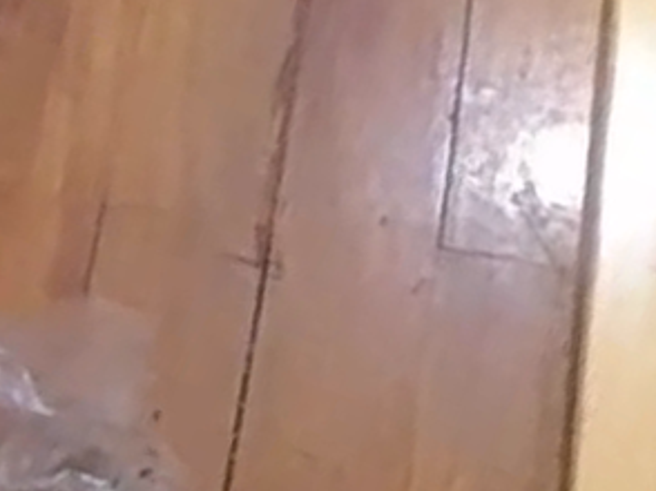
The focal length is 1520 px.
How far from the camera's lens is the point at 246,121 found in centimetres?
82.4

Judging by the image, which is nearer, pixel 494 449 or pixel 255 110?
pixel 494 449

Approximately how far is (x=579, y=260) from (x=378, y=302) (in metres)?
0.107

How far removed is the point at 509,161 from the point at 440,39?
0.082 meters

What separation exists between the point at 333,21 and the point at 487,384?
22.6 cm

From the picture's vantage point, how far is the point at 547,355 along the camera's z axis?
77.8 centimetres

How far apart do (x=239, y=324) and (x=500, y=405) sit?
0.452 ft

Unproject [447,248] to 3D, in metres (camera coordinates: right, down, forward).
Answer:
(0.062, 0.002, 0.801)

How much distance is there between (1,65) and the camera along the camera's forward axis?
2.718 feet

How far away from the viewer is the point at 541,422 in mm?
759

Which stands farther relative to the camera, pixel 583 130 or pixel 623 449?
pixel 583 130

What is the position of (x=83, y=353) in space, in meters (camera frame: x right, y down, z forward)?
(-0.119, 0.053, 0.738)

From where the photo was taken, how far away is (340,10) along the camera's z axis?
858 millimetres

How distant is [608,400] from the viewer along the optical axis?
75.1cm

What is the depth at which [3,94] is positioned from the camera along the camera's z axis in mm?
820

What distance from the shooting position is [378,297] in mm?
786

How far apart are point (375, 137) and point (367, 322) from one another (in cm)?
10.7

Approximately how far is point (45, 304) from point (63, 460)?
146 millimetres

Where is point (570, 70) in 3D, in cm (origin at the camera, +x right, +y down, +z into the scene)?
(13.3, -9.5, 85.2)

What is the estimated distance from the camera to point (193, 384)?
747mm

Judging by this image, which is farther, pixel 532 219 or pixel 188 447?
pixel 532 219
